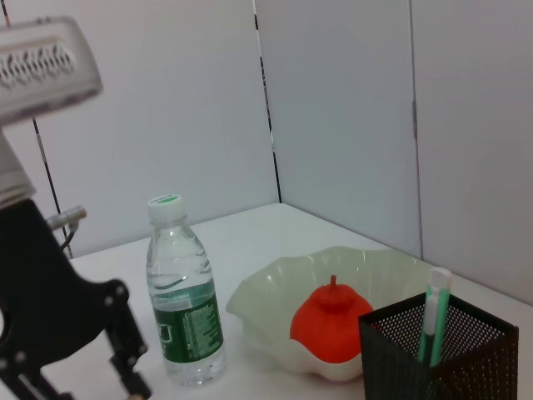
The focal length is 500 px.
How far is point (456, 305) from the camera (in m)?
0.36
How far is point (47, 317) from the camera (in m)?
0.29
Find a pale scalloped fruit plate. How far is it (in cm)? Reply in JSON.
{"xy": [275, 292], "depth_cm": 57.1}
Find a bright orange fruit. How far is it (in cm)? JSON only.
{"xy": [331, 324], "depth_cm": 45.1}
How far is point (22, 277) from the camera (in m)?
0.28
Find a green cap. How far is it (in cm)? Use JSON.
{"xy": [167, 211], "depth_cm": 43.9}
